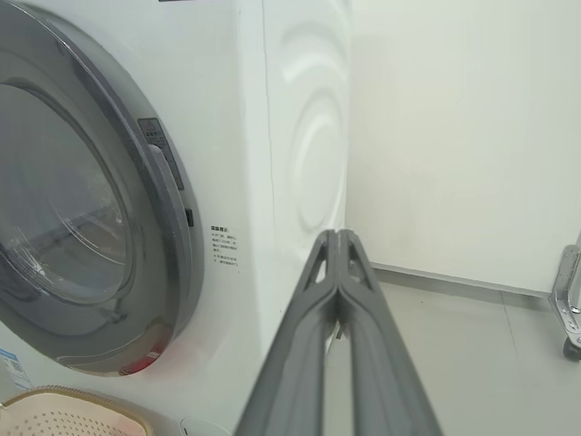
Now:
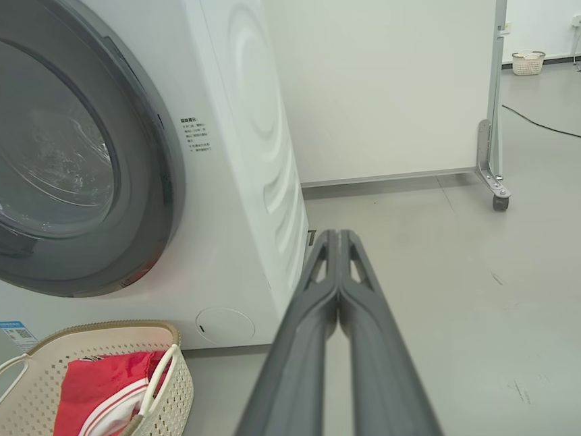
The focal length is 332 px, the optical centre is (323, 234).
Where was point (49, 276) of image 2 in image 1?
[40, 336]
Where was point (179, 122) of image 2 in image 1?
[208, 228]
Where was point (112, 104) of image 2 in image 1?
[136, 196]
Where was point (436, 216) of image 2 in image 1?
[491, 339]
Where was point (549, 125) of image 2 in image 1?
out of view
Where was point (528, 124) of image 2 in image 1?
out of view
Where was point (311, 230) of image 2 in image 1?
hidden
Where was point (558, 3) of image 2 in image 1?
out of view
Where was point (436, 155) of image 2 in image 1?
[506, 267]
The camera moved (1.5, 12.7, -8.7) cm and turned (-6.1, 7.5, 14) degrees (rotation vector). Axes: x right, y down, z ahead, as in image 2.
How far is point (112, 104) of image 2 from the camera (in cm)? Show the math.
In image 1: (136, 196)
Lens distortion: small
Corrected for the turn = (136, 196) rotated by (6.1, -7.5, -14) degrees = (63, 212)
Parallax in y = 212 − 104 = 108 px
Pixels from centre = 212 − 234 = -22 px
Depth = (focal length × move down − pixels from centre × move ahead) ÷ parallax = (332 × 12.7 − (-22) × (-8.7)) ÷ 108 = (4216.4 − 191.4) ÷ 108 = 4025 ÷ 108 = 37.3 cm
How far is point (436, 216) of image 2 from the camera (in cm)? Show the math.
In image 1: (491, 339)
Lens distortion: small
Corrected for the turn = (491, 339) rotated by (6.1, -7.5, -14) degrees = (451, 262)
Parallax in y = 262 − 216 = 46 px
Pixels from centre = 262 − 234 = 28 px
Depth = (focal length × move down − pixels from centre × move ahead) ÷ parallax = (332 × 12.7 − 28 × (-8.7)) ÷ 46 = (4216.4 − (-243.6)) ÷ 46 = 4460 ÷ 46 = 97.0 cm
